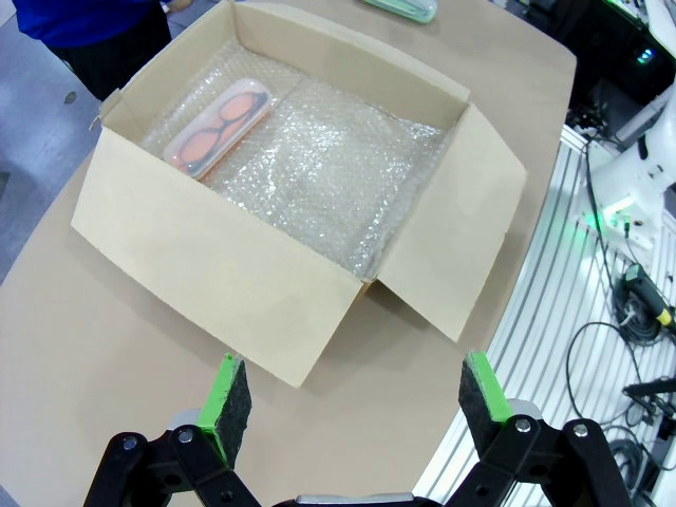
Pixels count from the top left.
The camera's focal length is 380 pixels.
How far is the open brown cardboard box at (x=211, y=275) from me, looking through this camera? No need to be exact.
14 inches
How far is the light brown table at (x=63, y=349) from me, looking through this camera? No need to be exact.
15 inches
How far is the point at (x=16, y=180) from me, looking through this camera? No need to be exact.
53 inches
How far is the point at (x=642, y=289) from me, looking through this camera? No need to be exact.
24 inches
